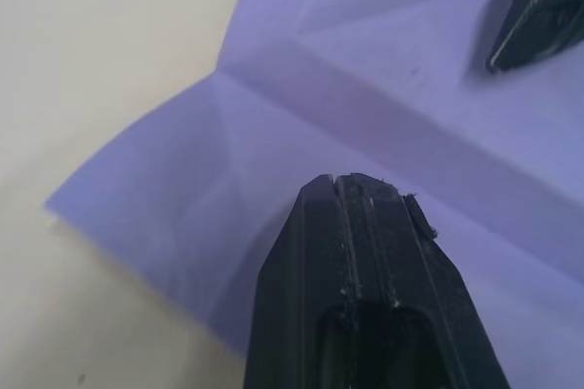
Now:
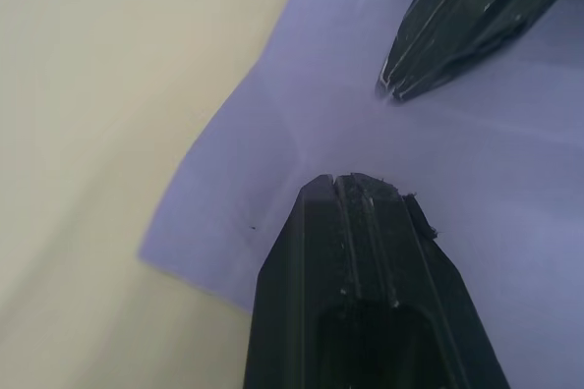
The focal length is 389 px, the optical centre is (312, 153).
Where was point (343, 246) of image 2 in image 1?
on the gripper
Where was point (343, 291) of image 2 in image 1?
on the gripper
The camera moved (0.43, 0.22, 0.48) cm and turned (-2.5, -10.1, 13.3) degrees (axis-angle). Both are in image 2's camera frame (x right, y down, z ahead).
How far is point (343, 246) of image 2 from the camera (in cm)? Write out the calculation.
Match in image 1: it moves with the camera, so can't triangulate
Depth by eye ~ 6.2 cm
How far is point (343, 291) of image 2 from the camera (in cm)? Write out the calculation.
Match in image 1: it moves with the camera, so can't triangulate
Depth by eye ~ 5.5 cm
